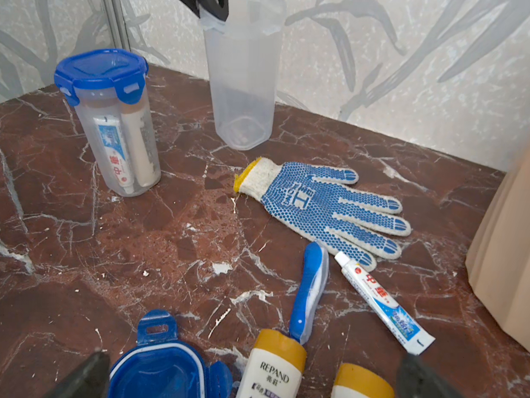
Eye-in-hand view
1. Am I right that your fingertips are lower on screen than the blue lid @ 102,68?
Yes.
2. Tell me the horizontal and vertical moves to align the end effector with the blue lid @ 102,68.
Roughly 0.153 m left and 0.070 m up.
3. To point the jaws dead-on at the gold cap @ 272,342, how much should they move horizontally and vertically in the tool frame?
Go 0.017 m right and 0.110 m down.
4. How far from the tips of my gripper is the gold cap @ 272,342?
0.148 m.
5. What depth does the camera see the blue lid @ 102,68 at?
Somewhere near 0.292 m.
